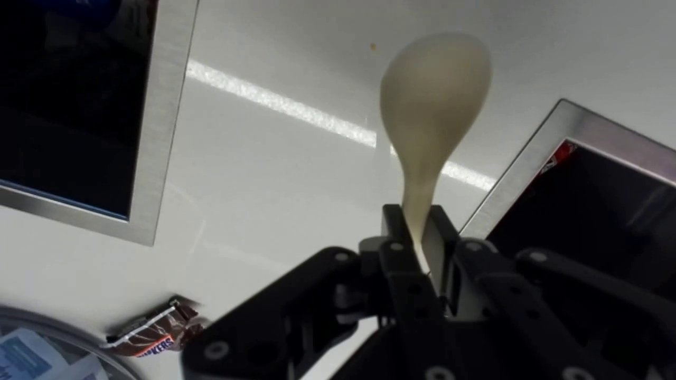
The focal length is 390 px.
the spot at (178, 83) camera depth (inches): 8.0
the spot at (333, 229) z-depth (inches): 9.9
lens-to-spot at (344, 86) distance (inches): 7.9
